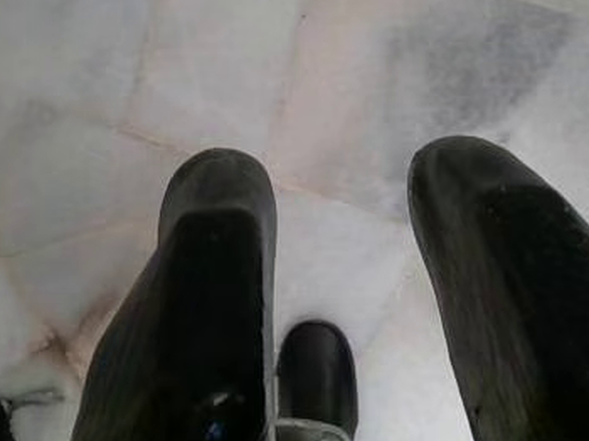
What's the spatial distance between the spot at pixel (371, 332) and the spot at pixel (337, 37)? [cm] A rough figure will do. The direct distance between the spot at pixel (371, 332) and the spot at pixel (337, 37) works out to 29 cm.
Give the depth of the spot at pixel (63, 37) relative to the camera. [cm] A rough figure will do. The camera is separated from the spot at pixel (63, 37) by 67 cm.
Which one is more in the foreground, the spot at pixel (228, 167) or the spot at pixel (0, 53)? Weighing the spot at pixel (228, 167) against the spot at pixel (0, 53) for camera distance, the nearer is the spot at pixel (228, 167).
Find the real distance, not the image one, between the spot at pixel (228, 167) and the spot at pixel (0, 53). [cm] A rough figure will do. The real-world distance between the spot at pixel (228, 167) and the spot at pixel (0, 53) is approximately 68 cm.
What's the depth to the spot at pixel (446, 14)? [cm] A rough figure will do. From where the picture was taken, the spot at pixel (446, 14) is about 67 cm away.
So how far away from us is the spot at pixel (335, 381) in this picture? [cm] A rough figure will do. The camera sees the spot at pixel (335, 381) at a depth of 61 cm.
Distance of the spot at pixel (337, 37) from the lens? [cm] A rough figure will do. Measured from the camera, the spot at pixel (337, 37) is 67 cm away.
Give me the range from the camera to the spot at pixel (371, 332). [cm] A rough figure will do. The spot at pixel (371, 332) has a depth from the camera of 65 cm.
